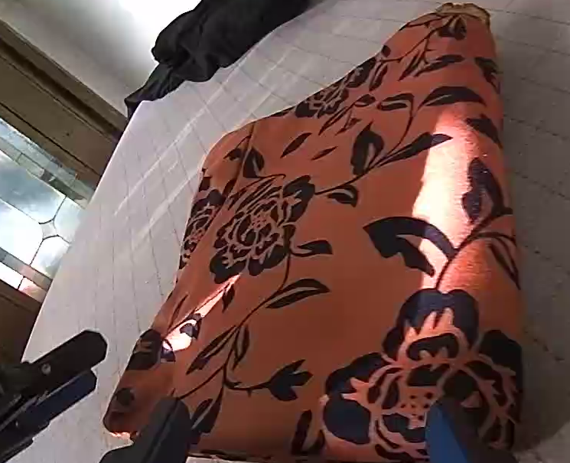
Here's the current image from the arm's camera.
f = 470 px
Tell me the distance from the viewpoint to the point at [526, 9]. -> Roughly 12.2 in.
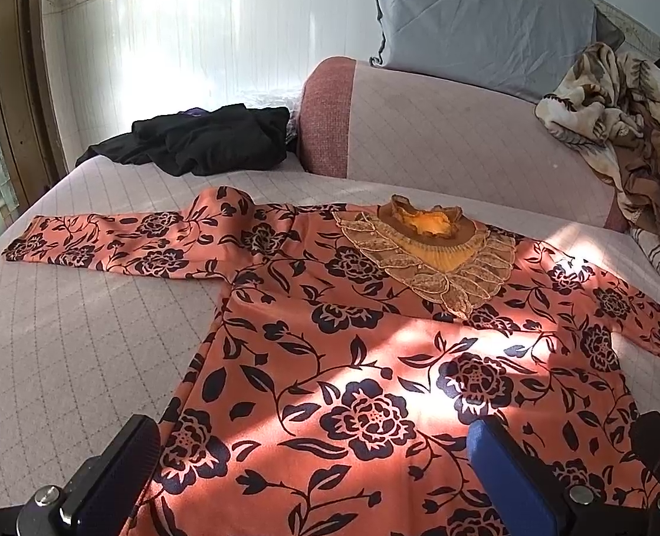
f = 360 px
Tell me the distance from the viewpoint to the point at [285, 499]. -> Roughly 8.2 in.
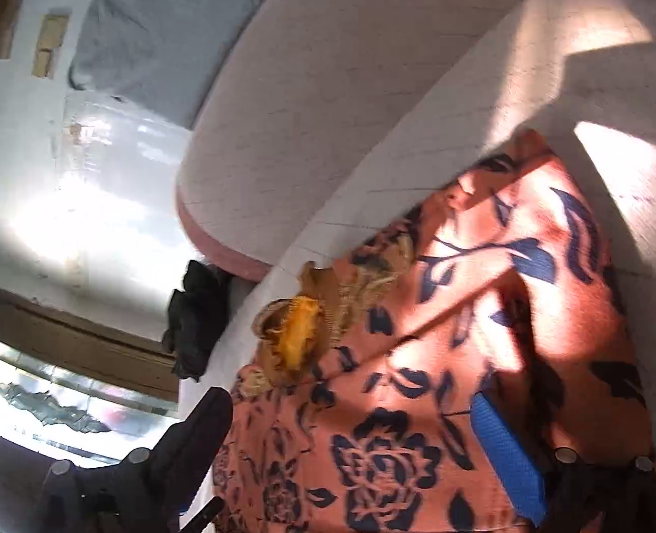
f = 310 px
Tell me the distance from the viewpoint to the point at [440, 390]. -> Roughly 4.9 in.
